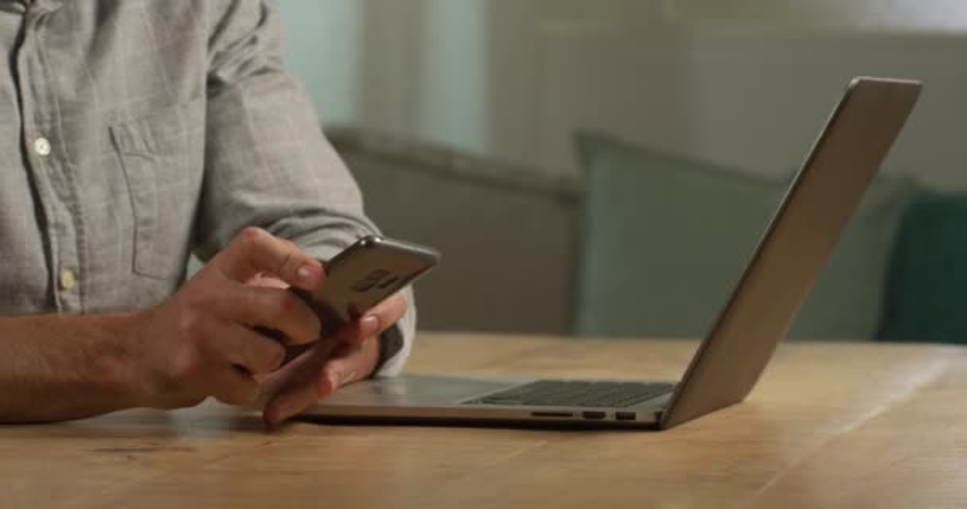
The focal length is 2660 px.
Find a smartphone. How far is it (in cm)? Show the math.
Position in the image: (366, 279)
Opposite edges: (312, 309), (427, 247)
Apparent size = sqrt((427 - 312)**2 + (309 - 247)**2) = 131 px
Real size ~ 7.8 cm
Depth = focal length * real size / apparent size = 2660 * 7.8 / 131 = 158.4 cm
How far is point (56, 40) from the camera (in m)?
2.05
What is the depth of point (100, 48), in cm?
208.2
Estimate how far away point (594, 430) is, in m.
1.65
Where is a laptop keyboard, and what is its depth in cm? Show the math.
Position in the image: (576, 393)
Opposite edges: (463, 403), (673, 387)
Apparent size = sqrt((673 - 463)**2 + (403 - 387)**2) = 211 px
Real size ~ 14.0 cm
Depth = focal length * real size / apparent size = 2660 * 14.0 / 211 = 176.5 cm
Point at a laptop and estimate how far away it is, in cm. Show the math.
Position in the image: (730, 331)
Opposite edges: (306, 417), (916, 97)
Apparent size = sqrt((916 - 306)**2 + (417 - 97)**2) = 689 px
Real size ~ 44.1 cm
Depth = focal length * real size / apparent size = 2660 * 44.1 / 689 = 170.3 cm
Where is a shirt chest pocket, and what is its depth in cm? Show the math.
Position in the image: (163, 183)
Opposite edges: (161, 279), (164, 108)
Apparent size = sqrt((164 - 161)**2 + (279 - 108)**2) = 171 px
Real size ~ 13.5 cm
Depth = focal length * real size / apparent size = 2660 * 13.5 / 171 = 210.0 cm
